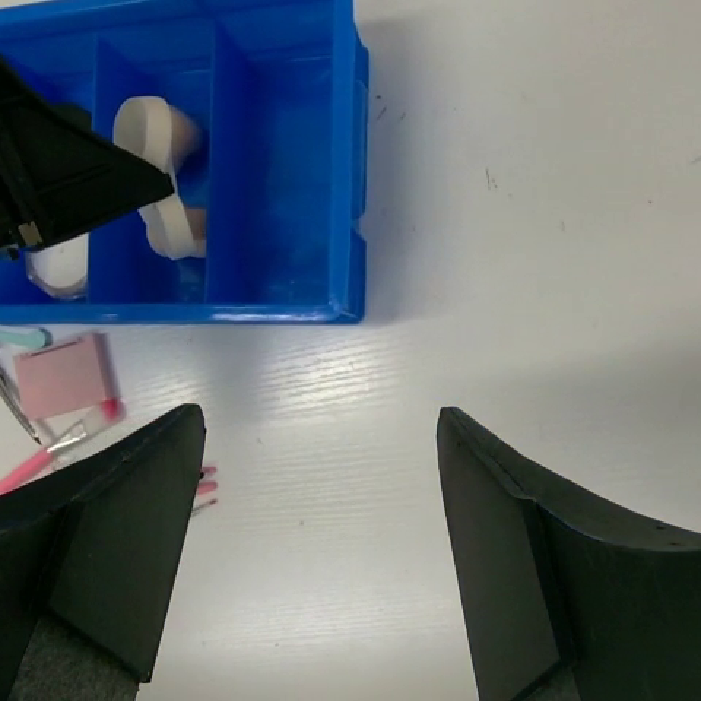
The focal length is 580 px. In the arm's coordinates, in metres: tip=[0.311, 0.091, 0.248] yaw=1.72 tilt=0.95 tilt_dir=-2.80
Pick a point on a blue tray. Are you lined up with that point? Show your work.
Blue tray: pixel (270, 73)
Where the gripper would land, going straight down: (427, 394)
Gap right in the picture ~ -0.106 m
Gap up in the picture ~ 0.224 m
Picture right, in the arm's axes = (cos(yaw), sin(yaw)) = (cos(1.72), sin(1.72)) = (-0.149, 0.989)
Picture up, in the arm's axes = (-sin(yaw), cos(yaw)) = (-0.989, -0.149)
Move = gap right * picture right + gap up * picture up = -0.106 * (-0.149, 0.989) + 0.224 * (-0.989, -0.149) = (-0.206, -0.138) m
New position = tip + move = (0.311, 0.091) + (-0.206, -0.138) = (0.105, -0.047) m
Length of the move = sqrt((-0.206)**2 + (-0.138)**2) = 0.248 m
Lined up (within 0.02 m)? 0.248 >= 0.02, so no
